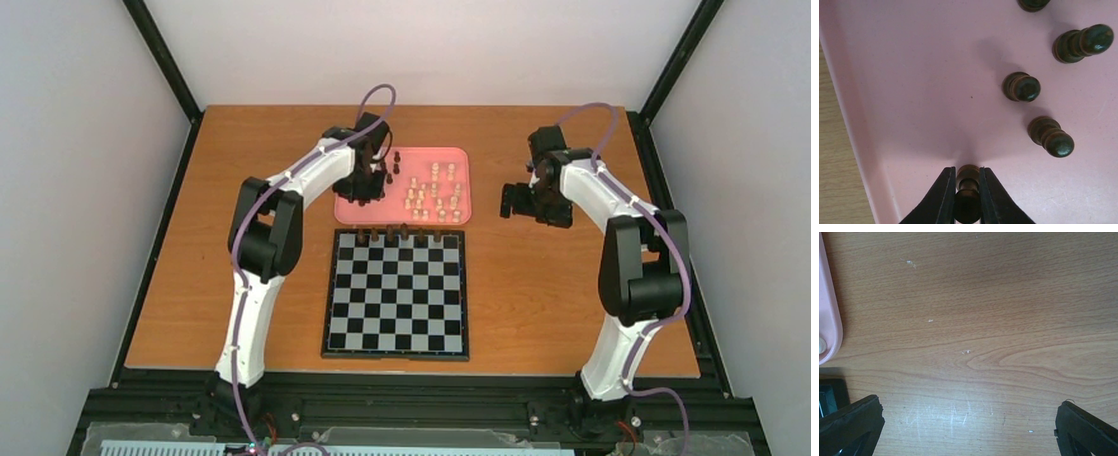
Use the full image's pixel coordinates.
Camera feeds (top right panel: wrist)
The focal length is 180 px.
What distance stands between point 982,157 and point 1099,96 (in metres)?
0.071

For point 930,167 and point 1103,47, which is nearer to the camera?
point 1103,47

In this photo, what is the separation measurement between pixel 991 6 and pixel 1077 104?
68mm

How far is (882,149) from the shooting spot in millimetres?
111

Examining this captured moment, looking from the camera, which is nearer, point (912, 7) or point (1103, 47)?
point (1103, 47)

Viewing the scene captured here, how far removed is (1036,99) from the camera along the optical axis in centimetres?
9.8

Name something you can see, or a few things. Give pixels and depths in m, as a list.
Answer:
- pink tray (912,93): 0.103 m

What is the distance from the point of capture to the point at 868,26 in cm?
9.8

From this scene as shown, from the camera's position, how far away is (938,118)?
4.13 inches

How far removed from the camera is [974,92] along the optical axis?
100 mm

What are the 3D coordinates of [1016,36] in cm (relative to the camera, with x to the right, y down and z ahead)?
(2.6, -3.9, 9.3)

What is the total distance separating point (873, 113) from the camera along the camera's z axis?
4.20 inches

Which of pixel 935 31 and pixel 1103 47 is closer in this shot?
pixel 1103 47

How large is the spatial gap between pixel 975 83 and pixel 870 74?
0.059 metres

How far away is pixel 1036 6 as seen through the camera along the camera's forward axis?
0.085 m

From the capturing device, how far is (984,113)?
0.102 m

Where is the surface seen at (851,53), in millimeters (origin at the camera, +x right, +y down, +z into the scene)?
(-64, -33, 101)

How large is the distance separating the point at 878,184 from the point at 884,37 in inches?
3.38
